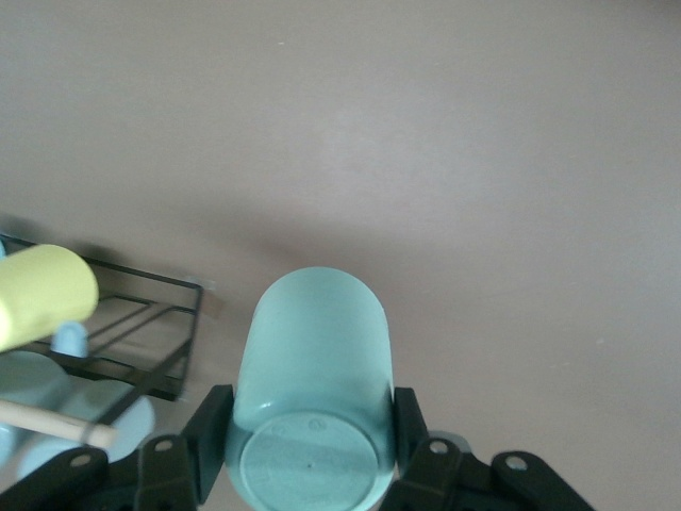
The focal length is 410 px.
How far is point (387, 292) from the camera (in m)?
0.432
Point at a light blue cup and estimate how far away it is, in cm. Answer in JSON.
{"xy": [311, 442], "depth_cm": 12.7}
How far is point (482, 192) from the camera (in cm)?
41.3
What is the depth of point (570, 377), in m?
0.445
